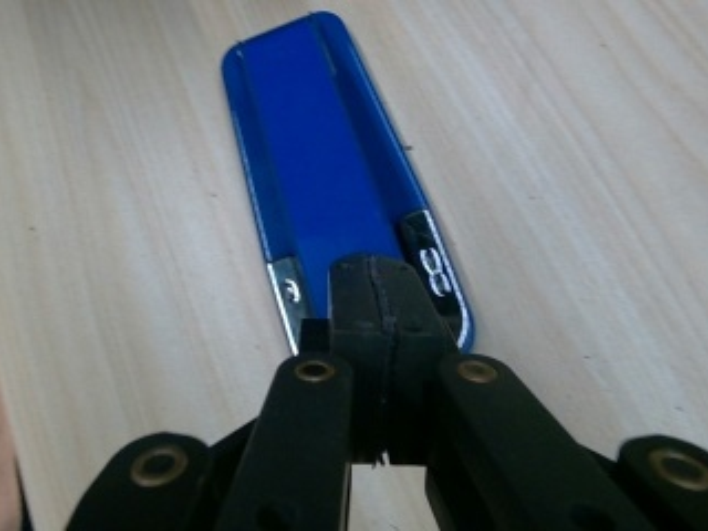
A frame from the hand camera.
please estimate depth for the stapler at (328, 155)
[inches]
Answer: 6.2 inches
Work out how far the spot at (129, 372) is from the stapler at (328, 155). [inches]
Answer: 4.0 inches
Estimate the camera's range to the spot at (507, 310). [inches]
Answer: 6.1 inches
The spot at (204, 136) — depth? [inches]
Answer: 7.1 inches
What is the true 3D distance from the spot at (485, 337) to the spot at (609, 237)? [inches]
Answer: 2.0 inches
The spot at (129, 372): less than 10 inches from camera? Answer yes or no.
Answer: yes
